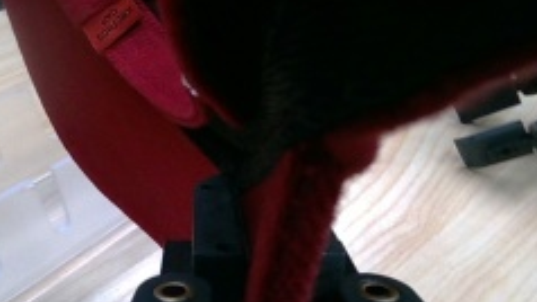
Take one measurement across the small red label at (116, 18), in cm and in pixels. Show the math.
Physical size ≈ 1.8 cm
Endpoints: (91, 39), (136, 2)
Size in pixels = √((136 - 91)² + (39 - 2)²) = 58 px
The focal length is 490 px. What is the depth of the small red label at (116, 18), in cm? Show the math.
Depth = focal length × physical size / size in pixels = 490 × 1.8 / 58 = 15.2 cm
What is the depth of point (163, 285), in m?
0.076
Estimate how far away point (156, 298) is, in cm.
7.3
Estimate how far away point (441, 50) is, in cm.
5.1
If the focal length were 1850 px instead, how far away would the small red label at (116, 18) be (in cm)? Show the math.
Depth = focal length × physical size / size in pixels = 1850 × 1.8 / 58 = 57.4 cm
